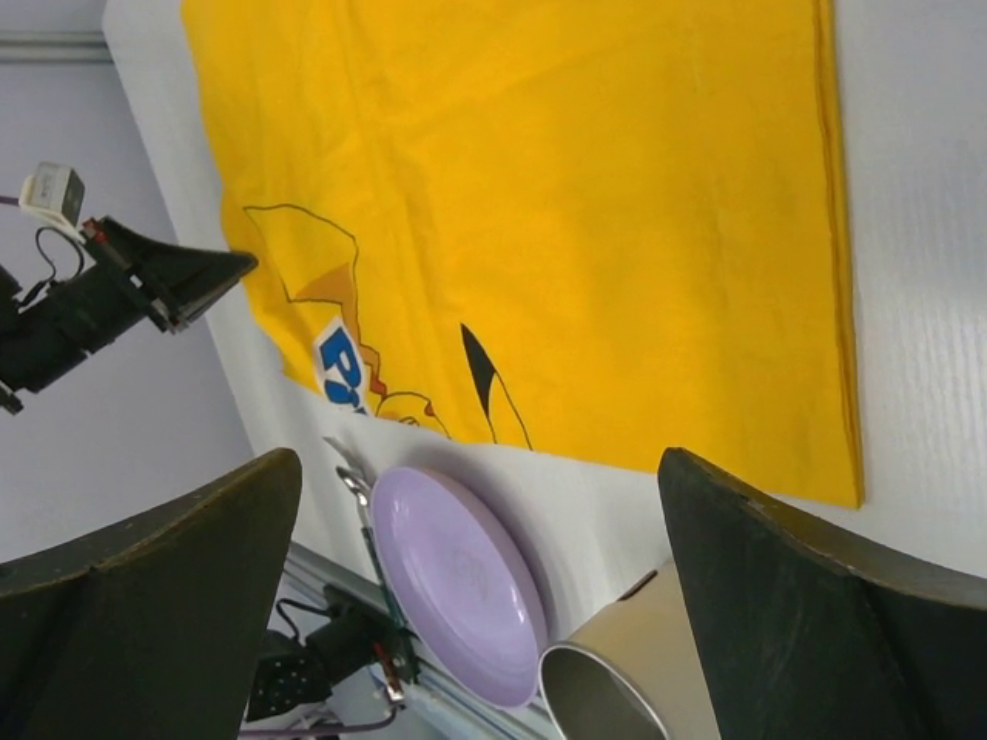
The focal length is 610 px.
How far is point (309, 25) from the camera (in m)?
0.394
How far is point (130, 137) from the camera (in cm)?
81.1
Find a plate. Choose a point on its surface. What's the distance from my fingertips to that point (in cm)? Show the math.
Where the fingertips would meet: at (478, 457), depth ≈ 14.9 cm
Plate: at (460, 581), depth ≈ 48.9 cm
Forward = object depth - fingertip depth = 48.9 - 14.9 = 34.0 cm
Right of the fingertips ≈ -2.3 cm
Down from the fingertips ≈ 14.7 cm
Distance = √(forward² + right² + down²) = √(34.0² + (-2.3)² + 14.7²) = 37.1 cm
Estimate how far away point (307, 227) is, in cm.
48.9
